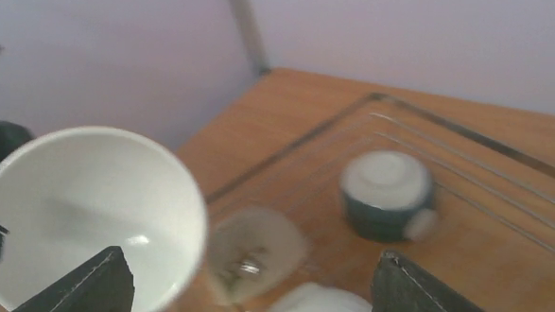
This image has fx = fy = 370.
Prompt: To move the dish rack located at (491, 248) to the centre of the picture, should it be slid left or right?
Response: left

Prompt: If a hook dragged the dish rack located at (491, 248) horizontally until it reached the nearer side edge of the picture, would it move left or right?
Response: right

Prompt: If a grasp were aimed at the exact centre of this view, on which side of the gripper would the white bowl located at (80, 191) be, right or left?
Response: left

